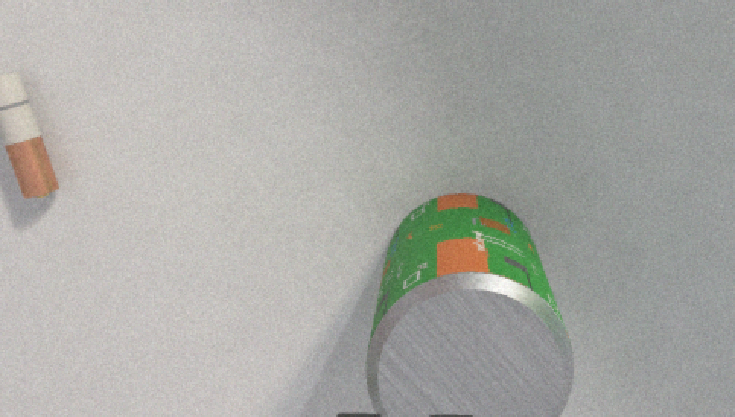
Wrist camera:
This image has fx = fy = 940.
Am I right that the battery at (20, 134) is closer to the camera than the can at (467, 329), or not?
No
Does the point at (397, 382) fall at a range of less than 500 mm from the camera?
Yes
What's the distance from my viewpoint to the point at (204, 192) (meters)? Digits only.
0.411
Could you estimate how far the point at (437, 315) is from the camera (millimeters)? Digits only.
287
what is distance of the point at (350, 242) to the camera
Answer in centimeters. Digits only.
41.1
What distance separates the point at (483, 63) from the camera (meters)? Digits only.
0.389
